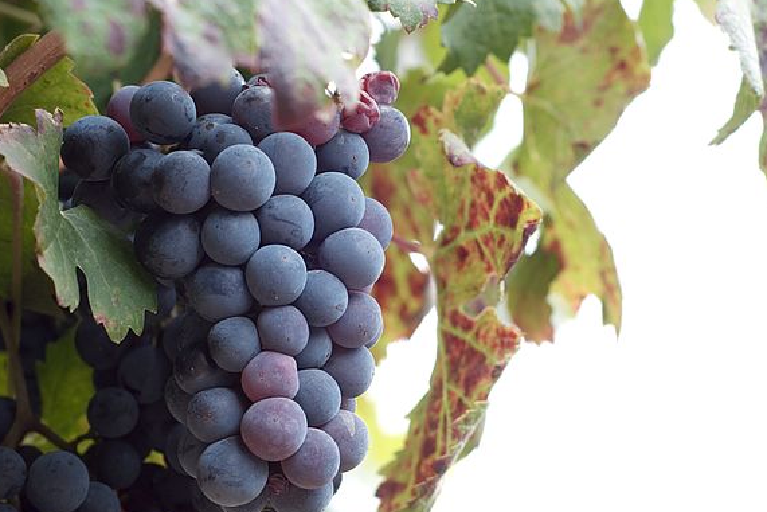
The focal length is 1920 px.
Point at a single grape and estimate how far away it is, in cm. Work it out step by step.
Position in the image: (230, 473)
Edge pixels: (202, 457), (262, 489)
Size in the image = √((262 − 202)² + (489 − 457)²) = 68 px
True size ≈ 1.4 cm
Depth = focal length × true size / size in the image = 1920 × 1.4 / 68 = 39.5 cm
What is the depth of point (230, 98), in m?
0.405
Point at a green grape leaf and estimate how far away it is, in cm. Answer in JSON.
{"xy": [462, 320], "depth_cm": 45.0}
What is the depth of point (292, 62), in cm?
33.1
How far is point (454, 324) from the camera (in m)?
0.453
